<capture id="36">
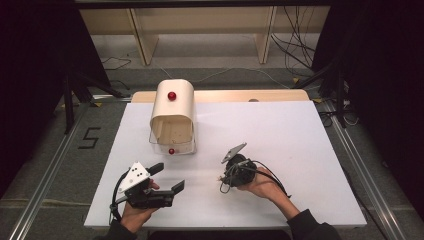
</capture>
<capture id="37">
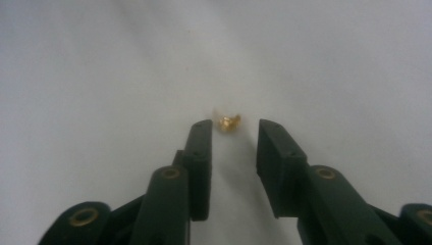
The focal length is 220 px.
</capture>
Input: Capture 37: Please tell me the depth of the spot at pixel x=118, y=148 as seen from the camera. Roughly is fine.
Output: about 12 centimetres
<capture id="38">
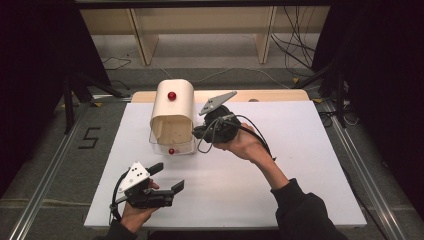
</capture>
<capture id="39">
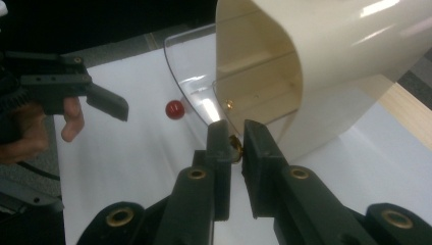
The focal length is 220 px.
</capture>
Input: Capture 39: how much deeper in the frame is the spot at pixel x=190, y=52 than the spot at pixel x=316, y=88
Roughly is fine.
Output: about 8 centimetres
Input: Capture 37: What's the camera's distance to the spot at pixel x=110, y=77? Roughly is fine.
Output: about 14 centimetres
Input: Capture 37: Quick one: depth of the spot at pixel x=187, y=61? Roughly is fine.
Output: about 13 centimetres
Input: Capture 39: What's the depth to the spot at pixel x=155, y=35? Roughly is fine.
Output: about 143 centimetres
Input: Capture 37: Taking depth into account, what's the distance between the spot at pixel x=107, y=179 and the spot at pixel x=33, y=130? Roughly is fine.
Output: about 6 centimetres
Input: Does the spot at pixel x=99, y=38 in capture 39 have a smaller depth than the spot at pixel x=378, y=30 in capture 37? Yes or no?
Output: no
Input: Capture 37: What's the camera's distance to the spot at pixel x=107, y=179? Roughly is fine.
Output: about 12 centimetres
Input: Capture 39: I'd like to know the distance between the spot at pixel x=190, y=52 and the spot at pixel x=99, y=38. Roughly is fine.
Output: about 134 centimetres
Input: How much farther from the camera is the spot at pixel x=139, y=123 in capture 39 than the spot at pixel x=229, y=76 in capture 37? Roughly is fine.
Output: 22 centimetres
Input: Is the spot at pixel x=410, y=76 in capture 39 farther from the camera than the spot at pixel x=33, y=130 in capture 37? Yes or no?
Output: yes
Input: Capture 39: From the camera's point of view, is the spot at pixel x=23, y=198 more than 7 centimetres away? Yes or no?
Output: yes
